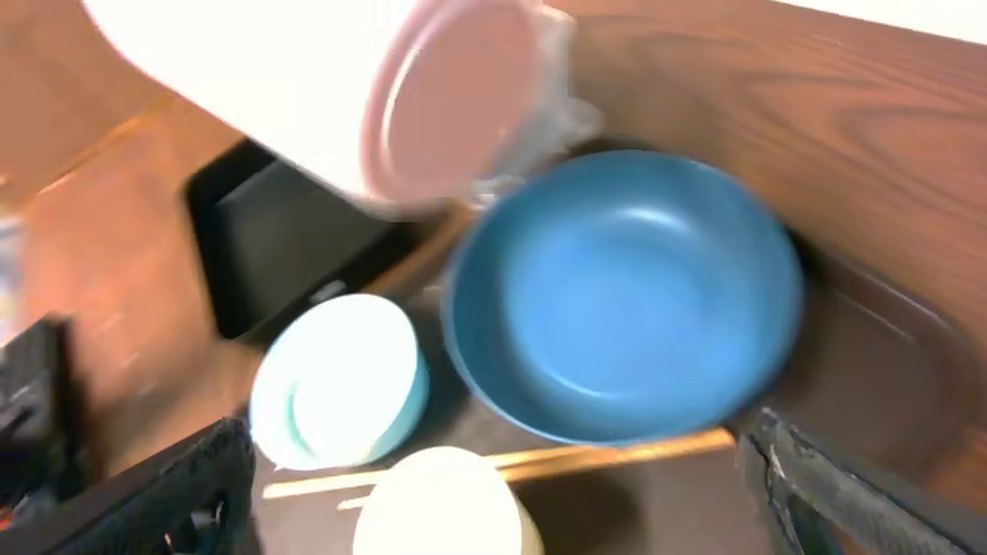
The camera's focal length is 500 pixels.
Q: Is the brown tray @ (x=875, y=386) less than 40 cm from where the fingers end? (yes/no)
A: Yes
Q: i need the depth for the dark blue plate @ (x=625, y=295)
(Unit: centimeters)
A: 33.7 cm
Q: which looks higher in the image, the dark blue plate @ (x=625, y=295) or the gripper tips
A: The dark blue plate @ (x=625, y=295)
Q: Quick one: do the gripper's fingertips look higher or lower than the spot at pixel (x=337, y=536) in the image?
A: Higher
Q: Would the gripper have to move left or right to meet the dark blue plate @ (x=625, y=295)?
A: Right
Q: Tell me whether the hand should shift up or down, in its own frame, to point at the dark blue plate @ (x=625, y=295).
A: Down
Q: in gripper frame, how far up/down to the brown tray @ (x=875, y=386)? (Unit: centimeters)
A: 9.1 cm down
